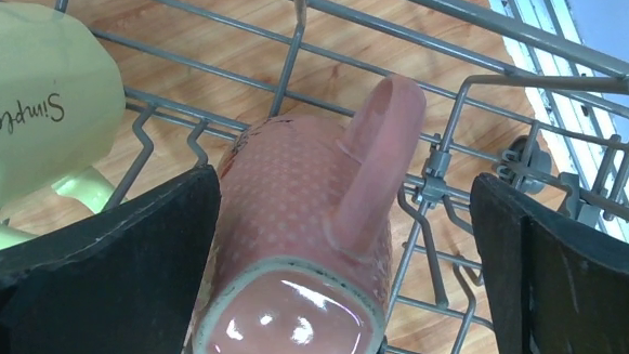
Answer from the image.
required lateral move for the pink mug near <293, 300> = left
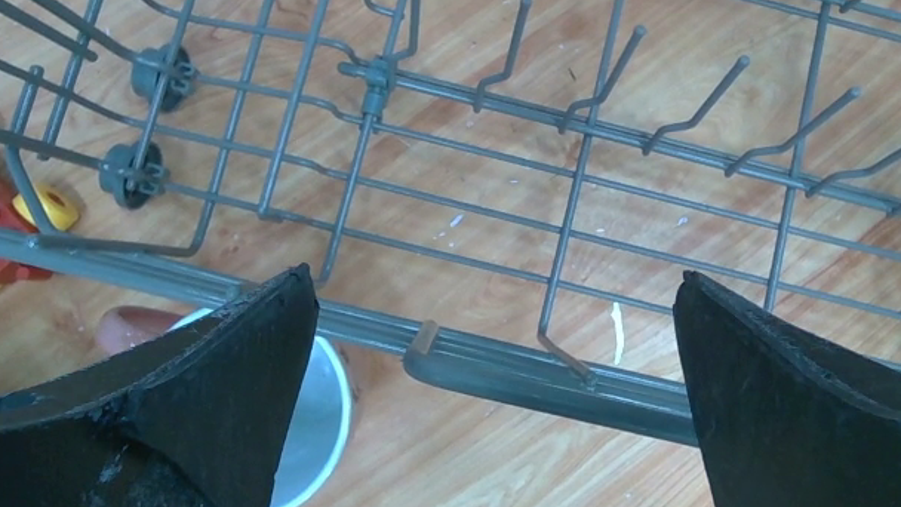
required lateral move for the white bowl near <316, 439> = left
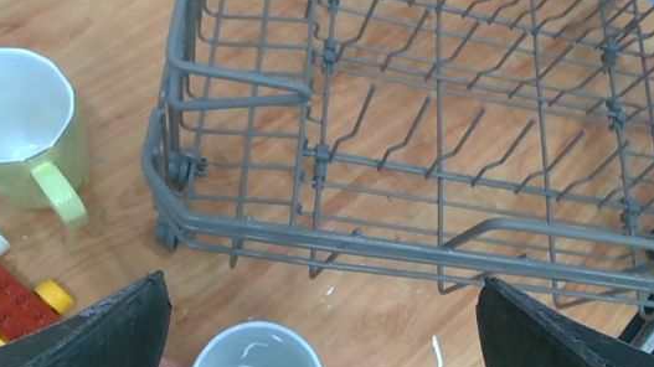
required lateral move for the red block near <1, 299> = left
